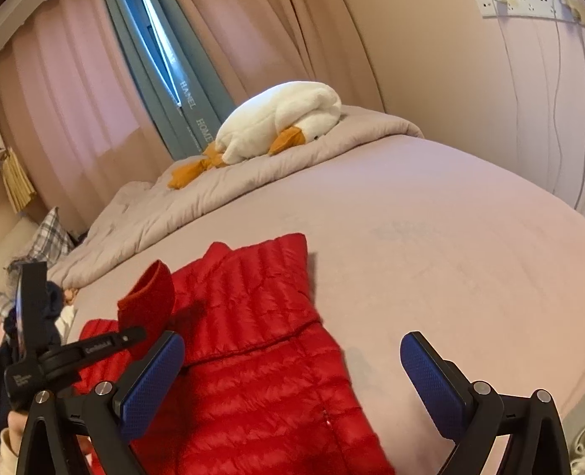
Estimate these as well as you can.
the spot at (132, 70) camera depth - 39.1 inches
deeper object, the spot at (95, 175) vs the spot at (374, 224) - the spot at (95, 175)
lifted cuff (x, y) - (151, 298)
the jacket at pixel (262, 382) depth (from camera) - 9.3 inches
